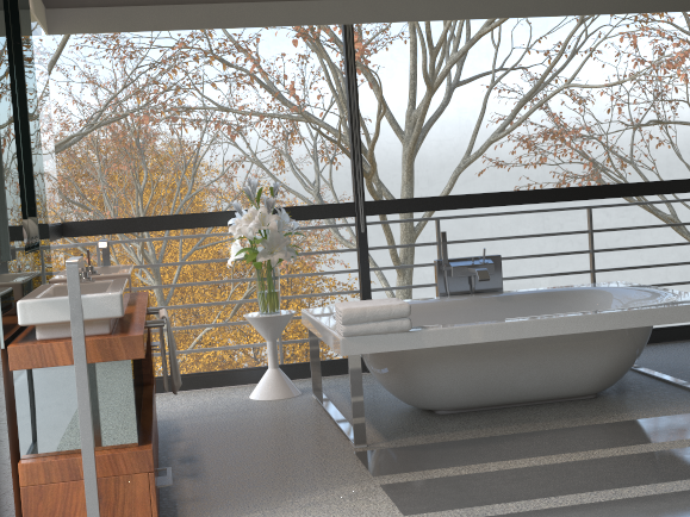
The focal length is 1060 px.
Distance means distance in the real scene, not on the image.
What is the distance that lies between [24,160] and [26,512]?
1.75 m

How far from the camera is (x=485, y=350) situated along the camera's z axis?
16.6ft

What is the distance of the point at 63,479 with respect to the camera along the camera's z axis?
3.63 m

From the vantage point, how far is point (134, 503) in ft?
12.1

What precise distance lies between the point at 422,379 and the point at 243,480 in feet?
3.79

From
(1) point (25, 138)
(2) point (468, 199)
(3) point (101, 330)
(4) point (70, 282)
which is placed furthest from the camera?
(2) point (468, 199)

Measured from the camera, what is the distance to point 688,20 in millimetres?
20729

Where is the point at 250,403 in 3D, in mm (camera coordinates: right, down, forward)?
(-529, 815, 5964)

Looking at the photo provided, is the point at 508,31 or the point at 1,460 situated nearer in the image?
the point at 1,460

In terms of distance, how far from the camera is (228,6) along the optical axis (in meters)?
6.39

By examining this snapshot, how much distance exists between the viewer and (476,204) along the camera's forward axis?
676cm

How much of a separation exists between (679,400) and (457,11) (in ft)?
9.30

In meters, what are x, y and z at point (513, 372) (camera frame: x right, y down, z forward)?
(0.82, 0.56, 5.15)

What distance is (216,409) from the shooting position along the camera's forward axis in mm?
5867

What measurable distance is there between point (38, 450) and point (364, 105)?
5170mm

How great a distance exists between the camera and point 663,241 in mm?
8859

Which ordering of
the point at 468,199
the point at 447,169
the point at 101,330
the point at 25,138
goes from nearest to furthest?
the point at 101,330 < the point at 25,138 < the point at 468,199 < the point at 447,169

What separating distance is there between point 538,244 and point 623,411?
3.46 metres

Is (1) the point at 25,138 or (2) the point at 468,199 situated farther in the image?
(2) the point at 468,199

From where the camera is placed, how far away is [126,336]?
3.65m

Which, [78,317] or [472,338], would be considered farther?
[472,338]

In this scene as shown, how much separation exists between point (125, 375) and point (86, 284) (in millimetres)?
700

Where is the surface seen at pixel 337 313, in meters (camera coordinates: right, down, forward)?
(-0.03, 0.26, 4.90)
